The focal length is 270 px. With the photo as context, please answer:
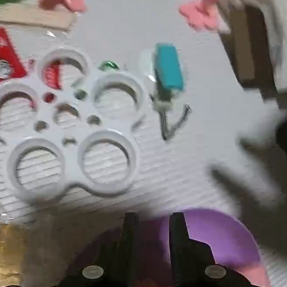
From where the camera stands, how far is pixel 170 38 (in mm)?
222

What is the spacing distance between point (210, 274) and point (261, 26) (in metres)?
0.20

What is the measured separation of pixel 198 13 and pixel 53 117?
17.4 cm

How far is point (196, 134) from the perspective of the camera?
195 mm

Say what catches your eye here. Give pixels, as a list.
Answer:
- purple bowl (232, 241)

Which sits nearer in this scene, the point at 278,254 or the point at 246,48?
the point at 278,254

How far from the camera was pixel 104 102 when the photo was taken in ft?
0.61

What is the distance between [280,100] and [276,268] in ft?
0.50

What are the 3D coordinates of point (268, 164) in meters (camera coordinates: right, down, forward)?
(0.102, 0.017, 0.202)

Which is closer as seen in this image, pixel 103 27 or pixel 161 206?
pixel 161 206

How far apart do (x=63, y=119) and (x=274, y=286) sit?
203 mm

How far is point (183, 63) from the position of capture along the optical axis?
215mm

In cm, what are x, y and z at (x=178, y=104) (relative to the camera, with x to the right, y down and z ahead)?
(2.7, -3.0, 20.0)

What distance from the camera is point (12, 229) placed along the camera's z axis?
0.14m

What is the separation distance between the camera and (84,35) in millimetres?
203

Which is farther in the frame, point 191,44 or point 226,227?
point 191,44

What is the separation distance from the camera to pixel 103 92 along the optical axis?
18.9 centimetres

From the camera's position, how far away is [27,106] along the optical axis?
0.567ft
